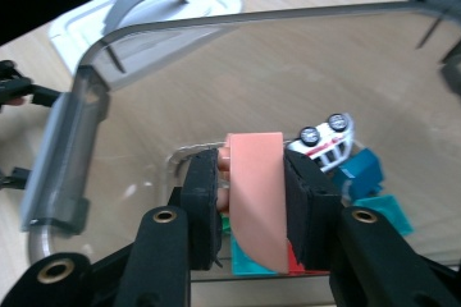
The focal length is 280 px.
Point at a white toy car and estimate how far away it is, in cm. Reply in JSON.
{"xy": [324, 142], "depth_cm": 22.6}
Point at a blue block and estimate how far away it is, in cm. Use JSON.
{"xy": [382, 204], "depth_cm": 22.1}
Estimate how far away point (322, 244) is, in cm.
7.5
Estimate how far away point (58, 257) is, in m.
0.06
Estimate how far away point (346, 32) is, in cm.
18.9
